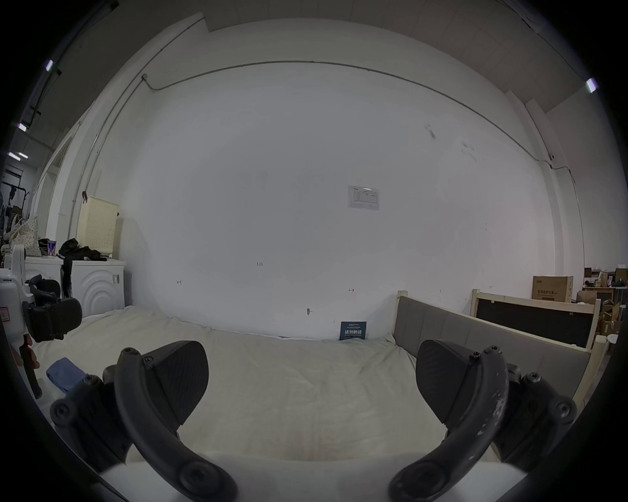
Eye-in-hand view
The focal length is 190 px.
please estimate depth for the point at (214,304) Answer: 114.2 cm
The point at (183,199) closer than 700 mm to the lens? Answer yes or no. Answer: No
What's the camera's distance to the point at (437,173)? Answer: 127.3 cm
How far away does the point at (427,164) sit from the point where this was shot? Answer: 127.5 cm
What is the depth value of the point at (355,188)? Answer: 123.4 cm
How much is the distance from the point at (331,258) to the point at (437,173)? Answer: 119.1 cm
